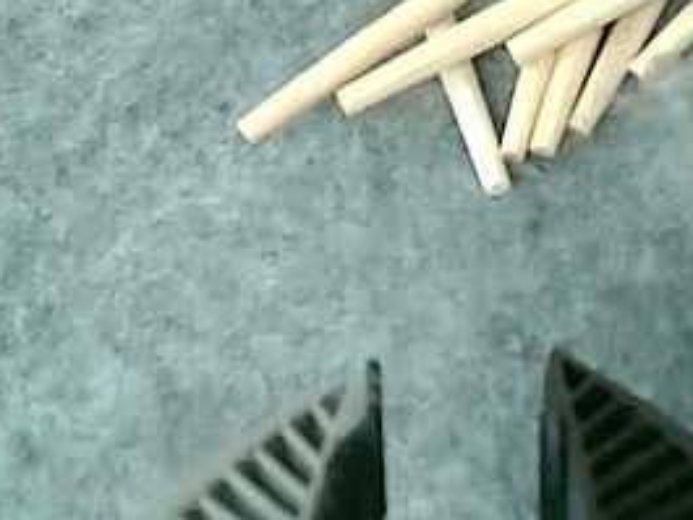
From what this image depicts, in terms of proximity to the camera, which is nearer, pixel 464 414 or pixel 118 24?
pixel 464 414

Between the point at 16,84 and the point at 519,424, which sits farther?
the point at 16,84

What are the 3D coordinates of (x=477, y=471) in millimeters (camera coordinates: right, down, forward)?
(16, 26, 146)

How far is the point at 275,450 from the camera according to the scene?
0.112 m

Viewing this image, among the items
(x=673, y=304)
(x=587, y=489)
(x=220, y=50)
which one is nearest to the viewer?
(x=587, y=489)

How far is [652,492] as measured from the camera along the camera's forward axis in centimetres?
10.1

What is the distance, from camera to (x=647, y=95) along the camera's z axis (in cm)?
15.0

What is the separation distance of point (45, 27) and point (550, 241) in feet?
0.306

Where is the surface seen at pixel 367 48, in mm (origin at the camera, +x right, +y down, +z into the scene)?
(3, -29, 164)

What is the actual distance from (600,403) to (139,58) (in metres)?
0.100

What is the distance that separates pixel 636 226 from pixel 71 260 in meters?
0.083

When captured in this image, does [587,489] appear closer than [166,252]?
Yes

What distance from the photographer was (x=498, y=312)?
15.0cm

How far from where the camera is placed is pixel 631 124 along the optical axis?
14.9 centimetres

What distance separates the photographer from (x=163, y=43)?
0.185m

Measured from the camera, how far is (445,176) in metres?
0.158

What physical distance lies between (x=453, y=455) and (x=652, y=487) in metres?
0.048

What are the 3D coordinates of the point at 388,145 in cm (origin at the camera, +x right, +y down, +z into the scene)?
(0.6, -1.6, 16.3)

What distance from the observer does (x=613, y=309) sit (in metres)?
0.144

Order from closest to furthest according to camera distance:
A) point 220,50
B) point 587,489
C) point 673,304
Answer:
point 587,489 < point 673,304 < point 220,50

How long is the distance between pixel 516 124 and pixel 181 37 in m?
0.059

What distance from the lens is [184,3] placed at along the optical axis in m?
0.185
